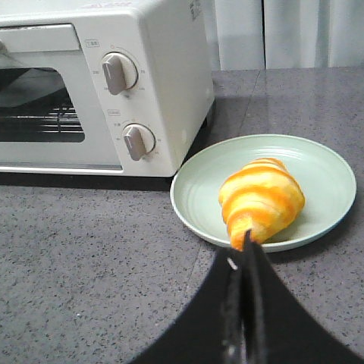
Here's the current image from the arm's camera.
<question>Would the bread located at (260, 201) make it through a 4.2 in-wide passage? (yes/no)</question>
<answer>yes</answer>
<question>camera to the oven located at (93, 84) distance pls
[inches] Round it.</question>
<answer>15 in or so.</answer>
